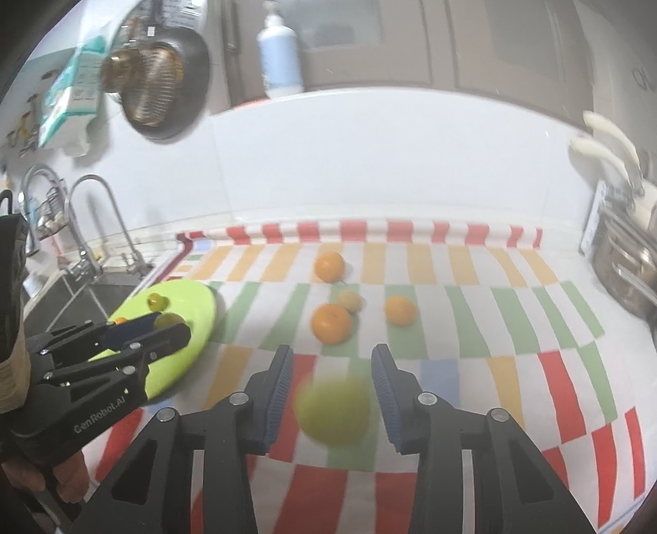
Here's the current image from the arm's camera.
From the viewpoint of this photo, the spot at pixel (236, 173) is 389 millimetres away.
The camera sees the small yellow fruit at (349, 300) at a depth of 280 millimetres.
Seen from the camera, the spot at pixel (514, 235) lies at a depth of 353 millimetres.
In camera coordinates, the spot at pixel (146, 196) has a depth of 431 millimetres.
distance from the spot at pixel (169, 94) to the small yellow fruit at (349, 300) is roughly 428 millimetres
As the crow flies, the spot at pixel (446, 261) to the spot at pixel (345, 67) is 362 millimetres.
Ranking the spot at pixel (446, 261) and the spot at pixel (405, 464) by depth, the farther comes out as the spot at pixel (446, 261).
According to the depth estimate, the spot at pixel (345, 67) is 309 millimetres from the camera.
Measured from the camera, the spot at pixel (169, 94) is 256 millimetres away.
